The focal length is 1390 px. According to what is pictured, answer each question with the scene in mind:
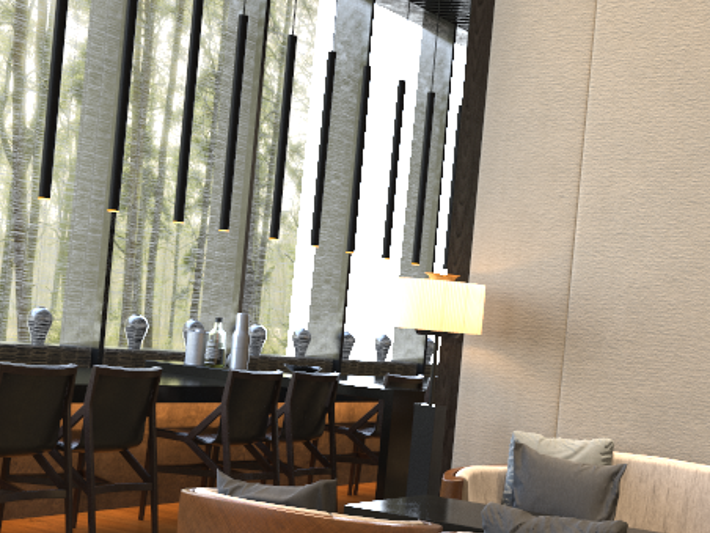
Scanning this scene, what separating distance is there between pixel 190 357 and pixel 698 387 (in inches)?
150

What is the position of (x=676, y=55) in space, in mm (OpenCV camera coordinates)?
(1319, -861, 5749)

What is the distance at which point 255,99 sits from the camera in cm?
1039

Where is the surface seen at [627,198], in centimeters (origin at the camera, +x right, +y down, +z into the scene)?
(113, -28, 580)

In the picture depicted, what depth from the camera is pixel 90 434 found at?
604 cm

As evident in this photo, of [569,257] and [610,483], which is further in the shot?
[569,257]

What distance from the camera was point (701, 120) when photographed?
567cm

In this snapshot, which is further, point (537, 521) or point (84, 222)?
point (84, 222)

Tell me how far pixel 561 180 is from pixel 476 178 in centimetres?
40

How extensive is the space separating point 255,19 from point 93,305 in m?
2.69

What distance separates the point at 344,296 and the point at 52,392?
590 centimetres

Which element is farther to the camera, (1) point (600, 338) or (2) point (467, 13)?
(2) point (467, 13)

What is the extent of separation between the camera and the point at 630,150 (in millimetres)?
5813

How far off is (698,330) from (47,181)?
10.6 feet

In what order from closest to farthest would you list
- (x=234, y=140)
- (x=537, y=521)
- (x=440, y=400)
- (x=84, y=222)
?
1. (x=537, y=521)
2. (x=440, y=400)
3. (x=234, y=140)
4. (x=84, y=222)

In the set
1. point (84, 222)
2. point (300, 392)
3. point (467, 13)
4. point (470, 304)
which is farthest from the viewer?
point (467, 13)

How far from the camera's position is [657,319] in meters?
5.69

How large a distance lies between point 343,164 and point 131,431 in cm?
568

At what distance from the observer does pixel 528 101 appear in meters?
6.07

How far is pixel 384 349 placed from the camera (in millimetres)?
12483

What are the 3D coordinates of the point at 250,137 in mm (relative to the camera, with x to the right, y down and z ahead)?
(-774, -952, 10381)

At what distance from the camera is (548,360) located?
5.92m

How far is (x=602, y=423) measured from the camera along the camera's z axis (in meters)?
5.77
